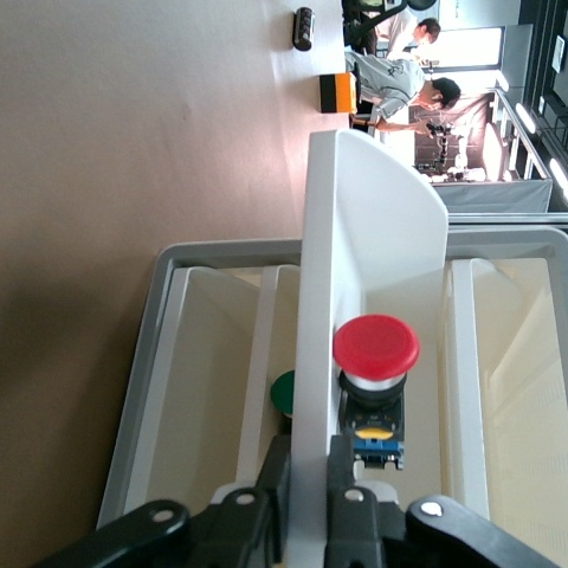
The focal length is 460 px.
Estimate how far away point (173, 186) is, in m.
0.359
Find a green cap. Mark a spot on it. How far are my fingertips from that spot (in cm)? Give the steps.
Where the fingertips would meet: pixel (313, 462), depth ≈ 16.4 cm
Green cap: pixel (278, 392), depth ≈ 32.1 cm
Forward = object depth − fingertip depth = 32.1 − 16.4 = 15.7 cm
Right of the fingertips ≈ -3.4 cm
Down from the fingertips ≈ 1.0 cm
Total distance = √(forward² + right² + down²) = √(15.7² + (-3.4)² + 1.0²) = 16.1 cm
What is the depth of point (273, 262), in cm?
32.9
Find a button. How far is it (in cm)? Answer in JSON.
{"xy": [375, 350], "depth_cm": 17.0}
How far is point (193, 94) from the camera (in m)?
0.391
